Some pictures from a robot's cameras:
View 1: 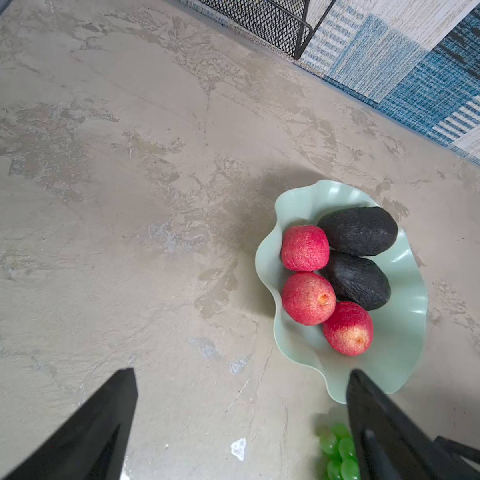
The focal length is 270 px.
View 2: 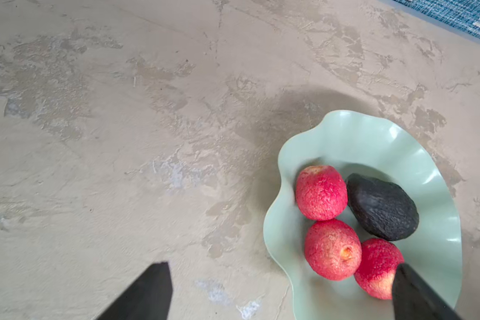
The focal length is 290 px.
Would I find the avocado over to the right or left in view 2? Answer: right
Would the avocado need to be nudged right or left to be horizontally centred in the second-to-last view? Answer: left
